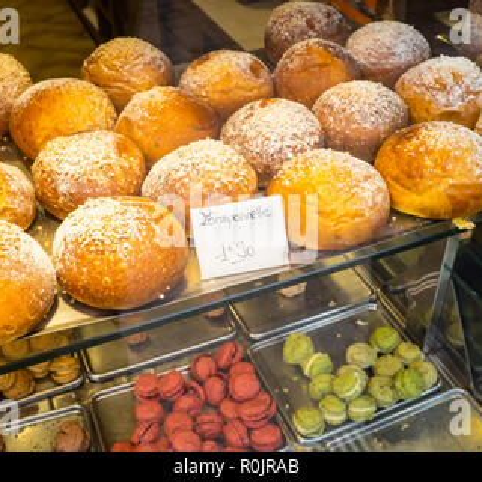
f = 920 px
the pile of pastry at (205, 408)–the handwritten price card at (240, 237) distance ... 221 mm
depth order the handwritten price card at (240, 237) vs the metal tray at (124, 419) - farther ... the metal tray
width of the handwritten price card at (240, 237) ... 75 mm
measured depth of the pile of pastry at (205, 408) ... 894 mm
